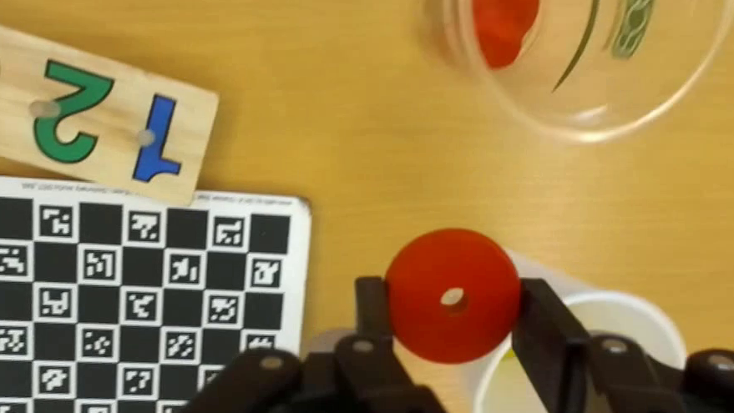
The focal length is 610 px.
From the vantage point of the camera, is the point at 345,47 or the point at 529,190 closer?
the point at 345,47

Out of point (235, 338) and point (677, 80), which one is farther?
point (235, 338)

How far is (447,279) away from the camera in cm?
15.6

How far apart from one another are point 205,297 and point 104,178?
0.075 meters

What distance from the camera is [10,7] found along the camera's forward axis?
264 millimetres

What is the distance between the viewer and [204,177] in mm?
297

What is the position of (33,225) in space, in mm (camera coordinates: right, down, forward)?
(-155, 9, 279)

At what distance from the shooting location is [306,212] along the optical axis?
0.302m

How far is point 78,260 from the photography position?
0.286 metres

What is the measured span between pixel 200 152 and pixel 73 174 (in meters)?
0.057

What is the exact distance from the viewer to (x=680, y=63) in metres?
0.219

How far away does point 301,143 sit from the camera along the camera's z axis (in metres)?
0.301

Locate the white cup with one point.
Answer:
(640, 326)

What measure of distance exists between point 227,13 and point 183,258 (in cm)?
11.7

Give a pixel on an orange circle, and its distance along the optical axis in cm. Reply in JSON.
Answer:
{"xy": [426, 297], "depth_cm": 15.6}

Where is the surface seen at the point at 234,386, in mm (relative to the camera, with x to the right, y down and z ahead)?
(-24, 33, 109)

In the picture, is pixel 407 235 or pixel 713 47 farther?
pixel 407 235

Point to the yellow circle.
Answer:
(508,355)

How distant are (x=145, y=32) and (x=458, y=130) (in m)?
0.156

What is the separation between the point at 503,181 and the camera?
324mm
